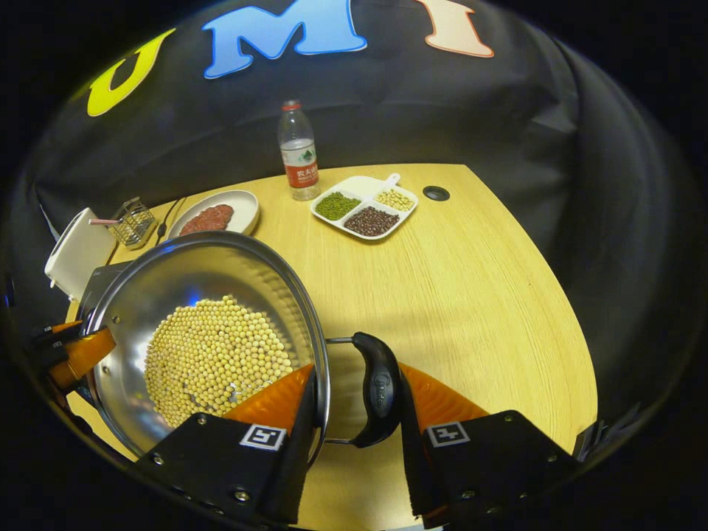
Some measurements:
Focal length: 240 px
The distance between the camera and point <376, 245> comes out to 35 centimeters.
Of point <455, 322> and point <177, 377>, the shallower in depth is point <177, 377>.
For point <462, 251> versus point <422, 355>, the deeper object is point <462, 251>.
Relative to the camera, point <273, 310> sits at a depth of 20 centimeters.
Point <234, 324> has a depth from the camera of 20 centimeters.
The direct distance between point <273, 310> and point <234, 324> works out to 5 centimeters.
Point <455, 322> and point <376, 245> sit about 17 centimeters from each other.
